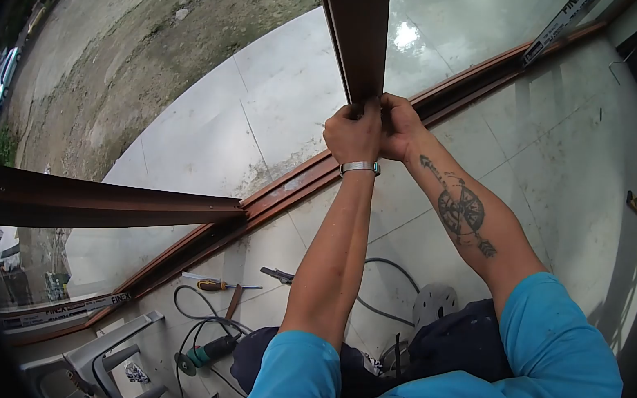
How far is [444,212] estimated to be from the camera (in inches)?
11.87

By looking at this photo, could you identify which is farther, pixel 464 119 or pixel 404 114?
pixel 464 119

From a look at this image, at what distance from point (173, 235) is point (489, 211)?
86.6 cm

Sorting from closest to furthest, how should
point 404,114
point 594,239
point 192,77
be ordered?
point 404,114 < point 594,239 < point 192,77

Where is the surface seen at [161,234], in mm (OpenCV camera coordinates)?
(-548, 132, 747)

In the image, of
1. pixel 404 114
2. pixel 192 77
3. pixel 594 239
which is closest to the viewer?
pixel 404 114

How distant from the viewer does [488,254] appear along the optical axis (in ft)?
0.836

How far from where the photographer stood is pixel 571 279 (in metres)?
0.488

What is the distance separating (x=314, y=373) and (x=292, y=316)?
80 millimetres

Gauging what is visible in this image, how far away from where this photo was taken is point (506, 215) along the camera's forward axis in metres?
0.248

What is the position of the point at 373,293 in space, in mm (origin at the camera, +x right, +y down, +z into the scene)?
(135, 247, 610)

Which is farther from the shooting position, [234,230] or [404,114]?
[234,230]

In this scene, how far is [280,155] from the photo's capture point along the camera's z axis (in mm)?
671

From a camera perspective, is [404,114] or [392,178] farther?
[392,178]

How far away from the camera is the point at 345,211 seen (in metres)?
0.311

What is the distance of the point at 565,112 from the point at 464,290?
0.674 m

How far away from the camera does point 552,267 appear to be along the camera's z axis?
0.501 metres

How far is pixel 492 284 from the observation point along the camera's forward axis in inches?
9.50

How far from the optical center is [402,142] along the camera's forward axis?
13.66 inches

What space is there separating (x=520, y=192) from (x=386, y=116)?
1.613 feet

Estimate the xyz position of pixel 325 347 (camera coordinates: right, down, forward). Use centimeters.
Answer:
(0.1, 16.1, 24.0)

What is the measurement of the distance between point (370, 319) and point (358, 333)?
0.056 meters

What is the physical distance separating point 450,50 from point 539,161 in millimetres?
434
